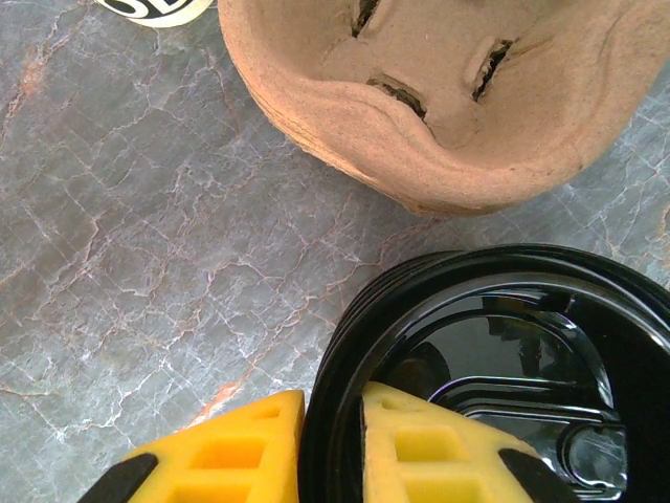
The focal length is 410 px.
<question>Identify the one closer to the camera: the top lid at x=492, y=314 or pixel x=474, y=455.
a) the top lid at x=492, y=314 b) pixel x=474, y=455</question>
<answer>b) pixel x=474, y=455</answer>
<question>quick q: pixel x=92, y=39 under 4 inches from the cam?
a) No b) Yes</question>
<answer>a) No</answer>
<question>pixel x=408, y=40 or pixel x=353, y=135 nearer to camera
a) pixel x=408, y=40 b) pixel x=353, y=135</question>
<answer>b) pixel x=353, y=135</answer>
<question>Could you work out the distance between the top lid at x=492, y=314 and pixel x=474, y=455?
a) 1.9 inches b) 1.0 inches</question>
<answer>a) 1.9 inches</answer>
